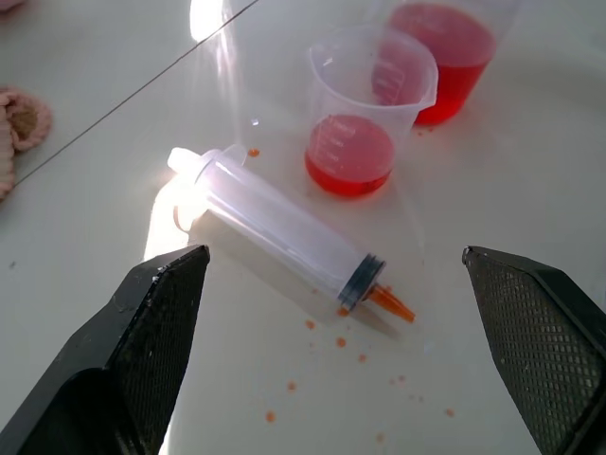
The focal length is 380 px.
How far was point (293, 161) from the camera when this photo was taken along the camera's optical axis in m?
0.30

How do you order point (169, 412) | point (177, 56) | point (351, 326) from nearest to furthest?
point (169, 412)
point (351, 326)
point (177, 56)

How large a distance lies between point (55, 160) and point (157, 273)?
276mm

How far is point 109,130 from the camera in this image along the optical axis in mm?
309

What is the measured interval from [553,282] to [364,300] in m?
0.17

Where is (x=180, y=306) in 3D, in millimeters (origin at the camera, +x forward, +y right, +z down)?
(80, -26, 17)

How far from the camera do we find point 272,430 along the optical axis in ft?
0.65

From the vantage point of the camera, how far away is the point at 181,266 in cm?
8.2

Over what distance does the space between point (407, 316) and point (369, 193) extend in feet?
0.33

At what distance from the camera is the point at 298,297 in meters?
0.24

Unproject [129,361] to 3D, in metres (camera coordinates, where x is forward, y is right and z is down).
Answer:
(0.060, -0.028, 0.022)

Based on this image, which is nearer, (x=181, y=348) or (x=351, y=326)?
(x=181, y=348)

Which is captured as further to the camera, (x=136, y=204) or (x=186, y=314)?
(x=136, y=204)

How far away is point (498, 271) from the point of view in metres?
0.09

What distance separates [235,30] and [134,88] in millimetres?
129

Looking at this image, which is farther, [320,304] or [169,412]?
[320,304]

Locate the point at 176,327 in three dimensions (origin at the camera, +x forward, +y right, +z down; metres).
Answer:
(0.077, -0.026, 0.021)

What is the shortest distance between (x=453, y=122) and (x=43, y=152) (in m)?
0.35

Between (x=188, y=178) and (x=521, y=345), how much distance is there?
0.22 meters

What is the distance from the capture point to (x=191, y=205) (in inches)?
10.74

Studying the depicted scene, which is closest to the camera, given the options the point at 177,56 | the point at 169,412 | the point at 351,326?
the point at 169,412

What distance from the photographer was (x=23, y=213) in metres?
0.26

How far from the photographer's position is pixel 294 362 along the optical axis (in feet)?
0.72
